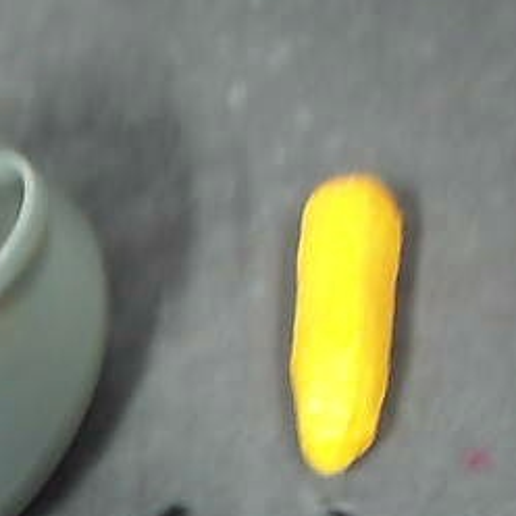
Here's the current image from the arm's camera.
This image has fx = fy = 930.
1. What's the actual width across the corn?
Best guess: 4.1 centimeters.
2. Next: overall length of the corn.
12.9 centimeters, roughly.
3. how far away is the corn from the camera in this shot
Somewhere near 39.1 centimeters.
